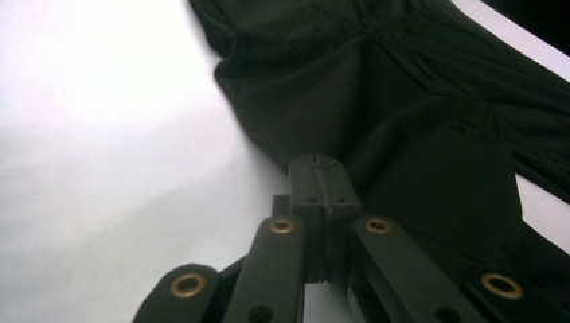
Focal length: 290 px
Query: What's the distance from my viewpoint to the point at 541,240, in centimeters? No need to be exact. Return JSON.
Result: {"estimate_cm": 19}
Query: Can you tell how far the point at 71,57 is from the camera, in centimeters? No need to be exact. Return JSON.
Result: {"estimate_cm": 20}
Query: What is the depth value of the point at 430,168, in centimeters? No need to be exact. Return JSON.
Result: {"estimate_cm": 21}
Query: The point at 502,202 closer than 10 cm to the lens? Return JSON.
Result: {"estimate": false}
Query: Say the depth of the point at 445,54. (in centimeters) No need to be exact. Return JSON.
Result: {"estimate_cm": 32}
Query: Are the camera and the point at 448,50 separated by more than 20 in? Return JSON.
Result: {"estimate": false}
